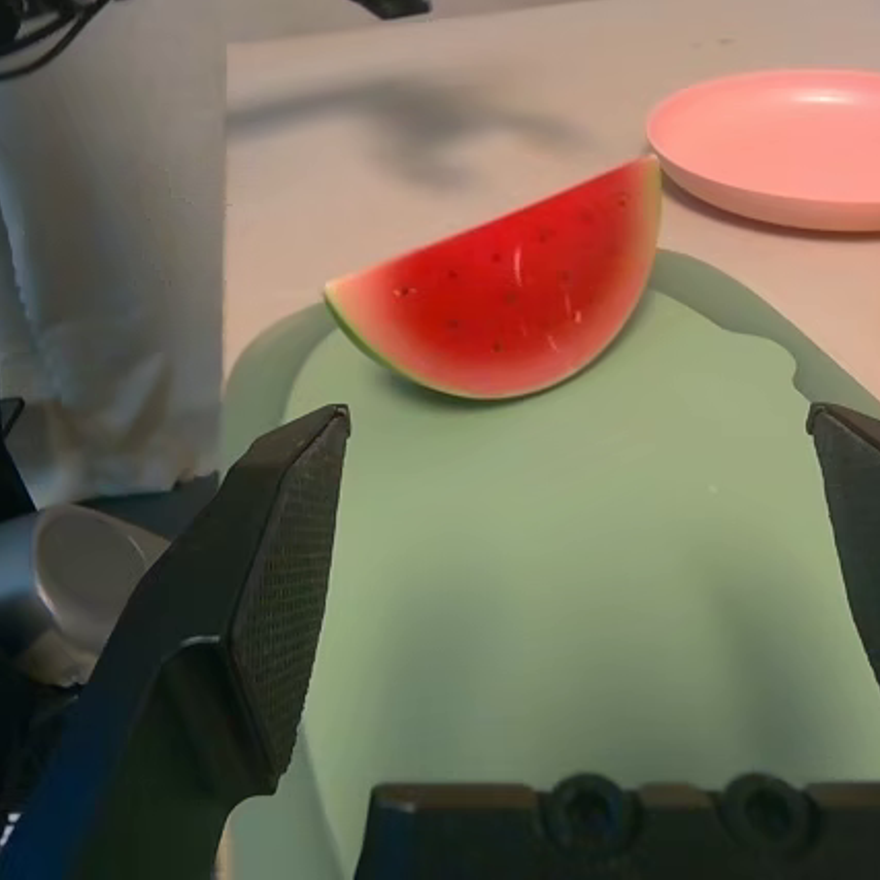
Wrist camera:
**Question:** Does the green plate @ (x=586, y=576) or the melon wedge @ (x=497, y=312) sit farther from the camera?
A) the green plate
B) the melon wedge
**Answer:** B) the melon wedge

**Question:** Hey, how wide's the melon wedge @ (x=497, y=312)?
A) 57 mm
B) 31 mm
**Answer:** A) 57 mm

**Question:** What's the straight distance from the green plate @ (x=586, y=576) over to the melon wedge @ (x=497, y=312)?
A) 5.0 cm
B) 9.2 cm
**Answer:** B) 9.2 cm

